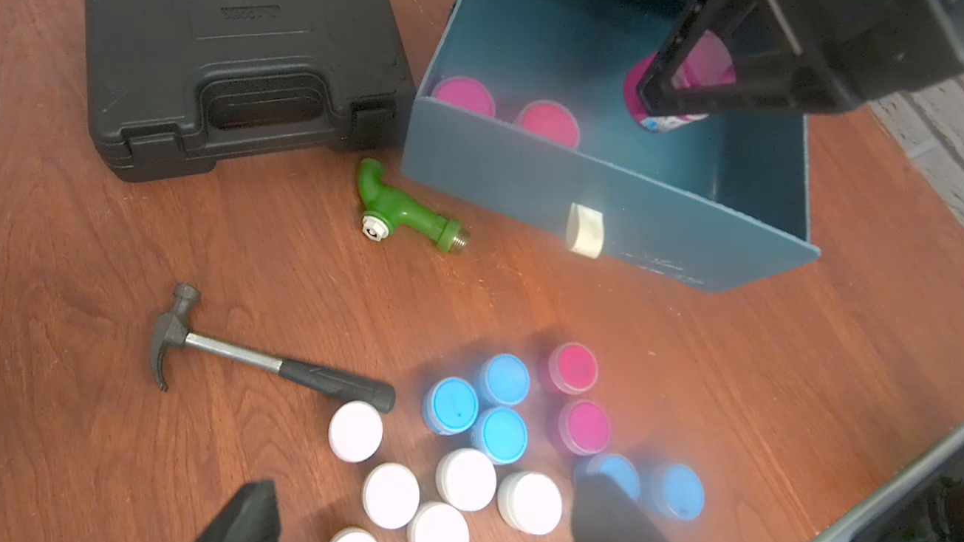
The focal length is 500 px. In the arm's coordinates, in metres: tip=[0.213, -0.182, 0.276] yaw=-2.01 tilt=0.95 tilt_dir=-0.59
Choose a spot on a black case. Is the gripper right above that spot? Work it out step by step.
Black case: pixel (246, 55)
Going straight down, the gripper lands at: (349, 484)
Gap right in the image: about -0.099 m
Gap up in the image: about 0.270 m
Image right, in the arm's axes = (cos(yaw), sin(yaw)) = (cos(-2.01), sin(-2.01)) = (-0.425, -0.905)
Image up, in the arm's axes = (-sin(yaw), cos(yaw)) = (0.905, -0.425)
Move = gap right * image right + gap up * image up = -0.099 * (-0.425, -0.905) + 0.270 * (0.905, -0.425) = (0.286, -0.025) m
New position = tip + move = (0.213, -0.182) + (0.286, -0.025) = (0.499, -0.207) m
Length of the move = sqrt(0.286^2 + (-0.025)^2) = 0.287 m
Lined up (within 0.02 m)? 0.287 >= 0.02, so no
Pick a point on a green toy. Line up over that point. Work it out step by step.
Green toy: pixel (389, 209)
Going straight down, the gripper lands at: (349, 484)
Gap right in the image: about 0.017 m
Gap up in the image: about 0.182 m
Image right, in the arm's axes = (cos(yaw), sin(yaw)) = (cos(-2.01), sin(-2.01)) = (-0.425, -0.905)
Image up, in the arm's axes = (-sin(yaw), cos(yaw)) = (0.905, -0.425)
Move = gap right * image right + gap up * image up = 0.017 * (-0.425, -0.905) + 0.182 * (0.905, -0.425) = (0.157, -0.093) m
New position = tip + move = (0.213, -0.182) + (0.157, -0.093) = (0.370, -0.275) m
Length of the move = sqrt(0.157^2 + (-0.093)^2) = 0.182 m
Lined up to begin with (within 0.02 m)? 0.182 >= 0.02, so no
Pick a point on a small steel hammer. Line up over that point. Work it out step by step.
Small steel hammer: pixel (340, 385)
Going straight down, the gripper lands at: (349, 484)
Gap right in the image: about -0.012 m
Gap up in the image: about 0.058 m
Image right, in the arm's axes = (cos(yaw), sin(yaw)) = (cos(-2.01), sin(-2.01)) = (-0.425, -0.905)
Image up, in the arm's axes = (-sin(yaw), cos(yaw)) = (0.905, -0.425)
Move = gap right * image right + gap up * image up = -0.012 * (-0.425, -0.905) + 0.058 * (0.905, -0.425) = (0.058, -0.014) m
New position = tip + move = (0.213, -0.182) + (0.058, -0.014) = (0.271, -0.196) m
Length of the move = sqrt(0.058^2 + (-0.014)^2) = 0.060 m
Lined up to begin with (within 0.02 m)? 0.060 >= 0.02, so no
